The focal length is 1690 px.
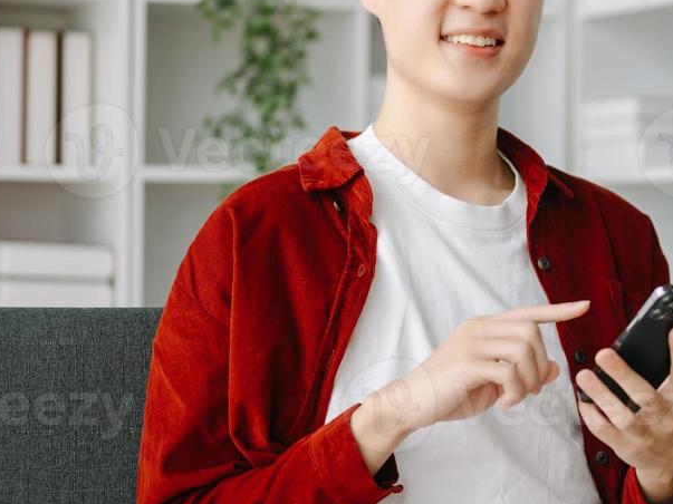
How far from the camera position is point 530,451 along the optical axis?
161 centimetres

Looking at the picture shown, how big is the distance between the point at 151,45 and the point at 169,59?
5cm

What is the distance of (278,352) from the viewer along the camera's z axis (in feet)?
5.15

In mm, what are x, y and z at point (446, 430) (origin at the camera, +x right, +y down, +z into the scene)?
(103, 167, 1578)

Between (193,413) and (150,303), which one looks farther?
(150,303)

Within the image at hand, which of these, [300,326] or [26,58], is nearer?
[300,326]

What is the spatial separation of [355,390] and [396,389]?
19 centimetres

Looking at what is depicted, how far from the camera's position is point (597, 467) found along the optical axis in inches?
65.9

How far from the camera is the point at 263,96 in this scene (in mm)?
3679

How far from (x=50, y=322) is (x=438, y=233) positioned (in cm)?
42

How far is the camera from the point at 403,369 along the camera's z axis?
161 cm

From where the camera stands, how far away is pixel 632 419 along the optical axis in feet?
4.97

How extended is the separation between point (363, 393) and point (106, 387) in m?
0.31

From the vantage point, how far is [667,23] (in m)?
3.97

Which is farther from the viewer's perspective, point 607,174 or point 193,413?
point 607,174

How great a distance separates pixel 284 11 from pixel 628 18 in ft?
2.81

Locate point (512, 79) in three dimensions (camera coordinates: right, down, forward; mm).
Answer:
(180, -176, 1708)

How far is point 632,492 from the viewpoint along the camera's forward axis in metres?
1.65

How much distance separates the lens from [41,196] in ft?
12.7

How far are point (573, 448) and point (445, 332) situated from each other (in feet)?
0.56

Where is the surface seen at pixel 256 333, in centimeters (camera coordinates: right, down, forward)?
(-7, 7, 155)
